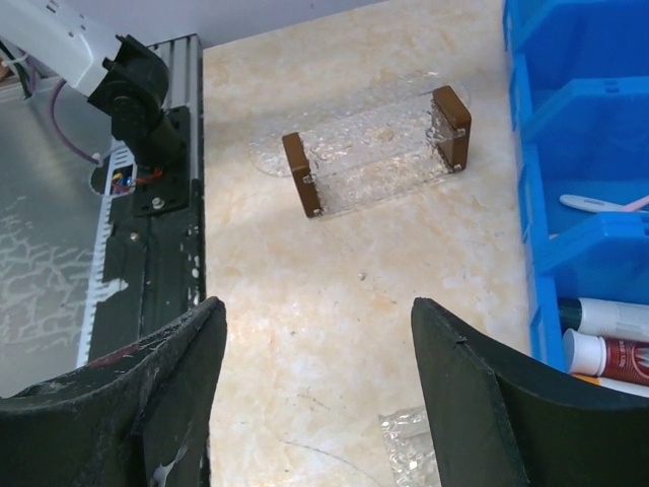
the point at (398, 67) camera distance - 25 inches
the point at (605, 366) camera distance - 13 inches
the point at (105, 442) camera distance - 3 inches
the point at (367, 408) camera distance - 15 inches
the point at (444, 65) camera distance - 24 inches
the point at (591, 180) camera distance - 18 inches
